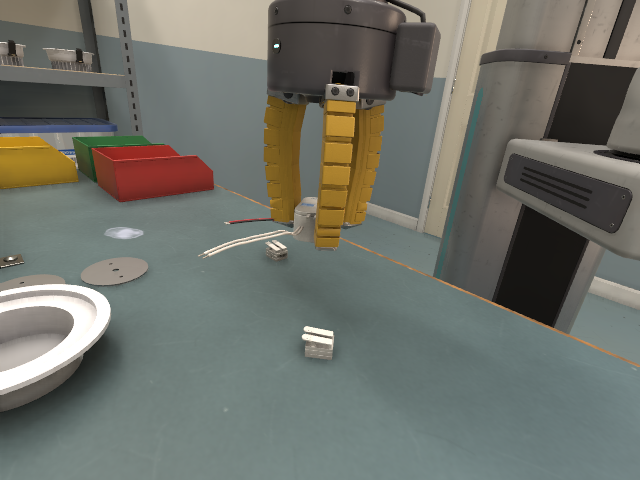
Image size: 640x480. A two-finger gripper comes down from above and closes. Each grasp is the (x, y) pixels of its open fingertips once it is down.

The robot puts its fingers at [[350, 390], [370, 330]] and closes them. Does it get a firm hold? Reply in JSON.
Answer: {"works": false, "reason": "misses"}

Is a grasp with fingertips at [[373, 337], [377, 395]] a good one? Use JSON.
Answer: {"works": false, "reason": "misses"}

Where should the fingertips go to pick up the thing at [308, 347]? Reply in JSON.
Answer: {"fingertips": [[315, 321], [323, 380]]}

